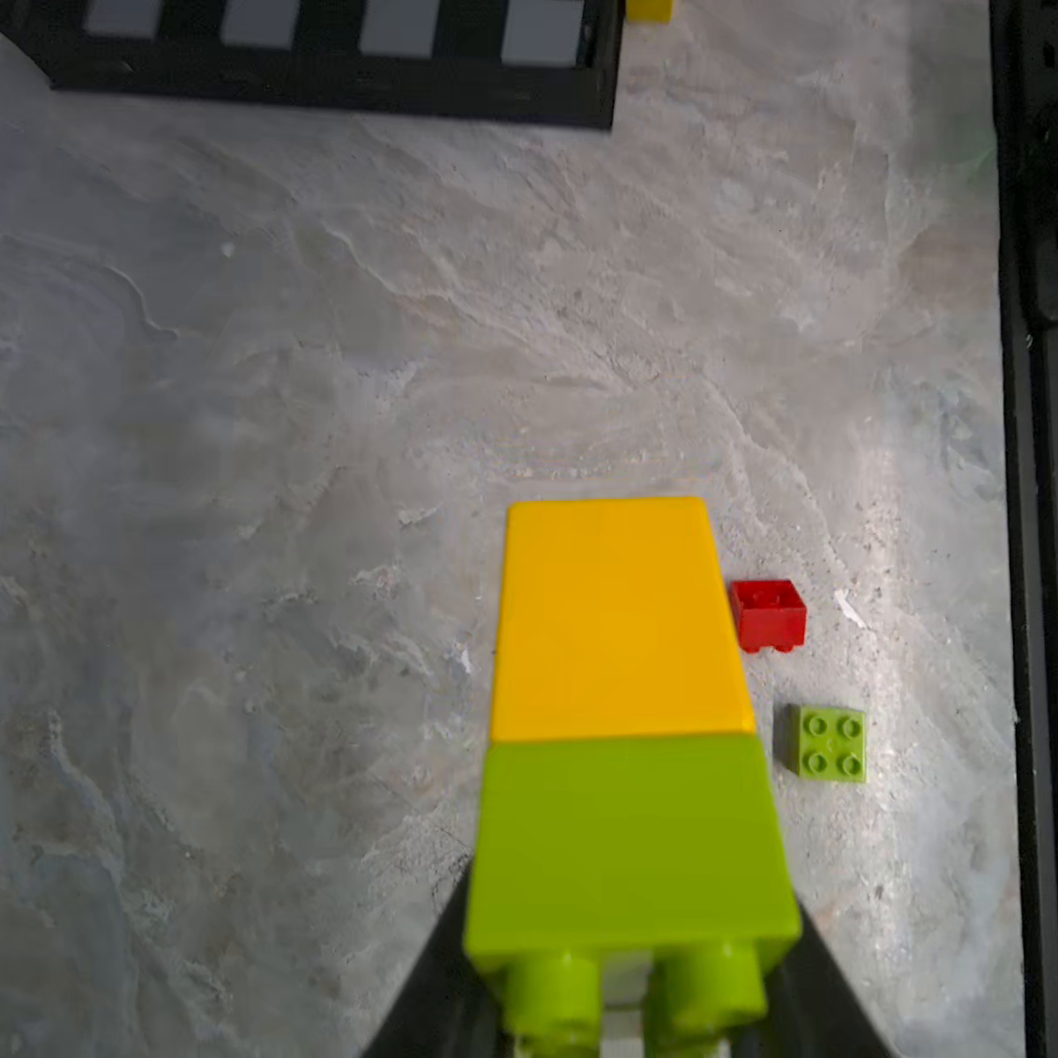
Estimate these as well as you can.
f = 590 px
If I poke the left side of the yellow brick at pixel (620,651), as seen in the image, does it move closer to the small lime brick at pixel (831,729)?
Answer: yes
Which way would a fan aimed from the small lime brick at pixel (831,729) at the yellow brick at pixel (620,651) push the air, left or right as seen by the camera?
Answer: left
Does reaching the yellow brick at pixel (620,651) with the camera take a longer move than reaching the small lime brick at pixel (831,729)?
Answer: no
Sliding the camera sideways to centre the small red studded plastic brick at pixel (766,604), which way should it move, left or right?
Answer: right
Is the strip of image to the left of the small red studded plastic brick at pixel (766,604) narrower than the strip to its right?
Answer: no
